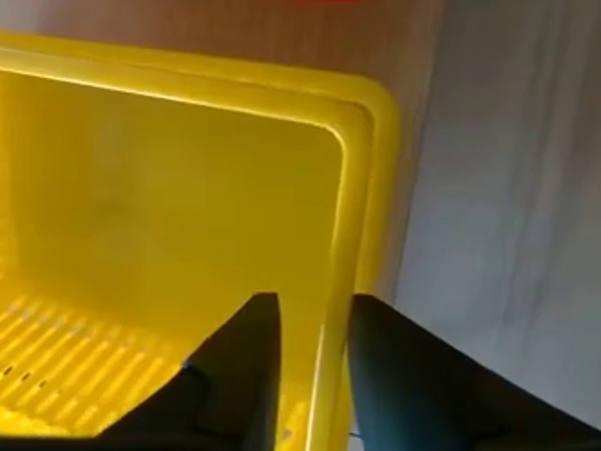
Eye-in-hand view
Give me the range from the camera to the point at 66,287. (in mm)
215 millimeters
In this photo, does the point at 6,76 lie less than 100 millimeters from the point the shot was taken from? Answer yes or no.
no
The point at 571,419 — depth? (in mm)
65 millimeters
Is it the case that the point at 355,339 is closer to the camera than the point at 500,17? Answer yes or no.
yes
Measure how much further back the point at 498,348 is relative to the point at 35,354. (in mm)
35 millimeters
